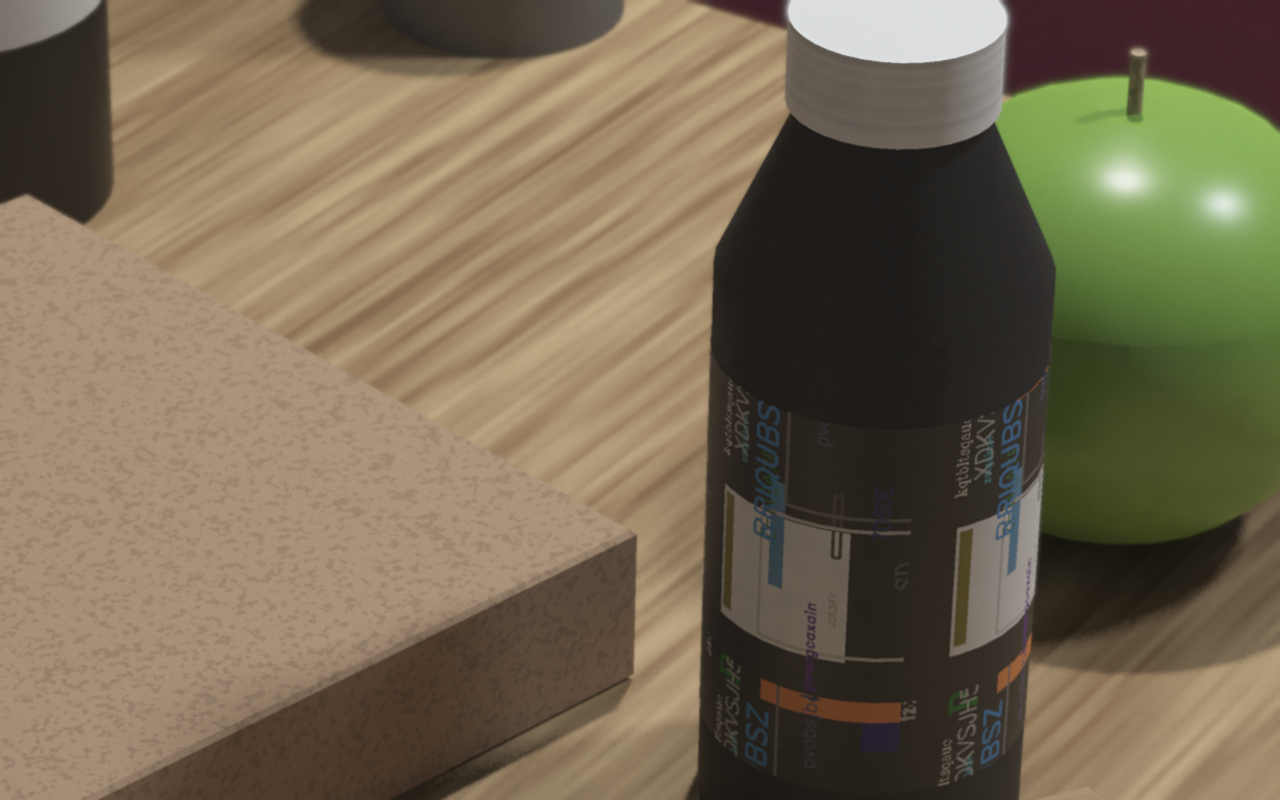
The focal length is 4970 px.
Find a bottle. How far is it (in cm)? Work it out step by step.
Pixel: (876, 425)
Opposite edges: (708, 395), (1047, 406)
Size in the image = √((1047 - 708)² + (406 - 395)²) = 339 px
Actual size ≈ 4.8 cm
Distance from the camera = focal length · actual size / size in the image = 4970 · 4.8 / 339 = 70.4 cm
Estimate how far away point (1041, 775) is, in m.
0.745
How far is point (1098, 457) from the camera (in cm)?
76.7
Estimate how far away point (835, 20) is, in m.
0.677
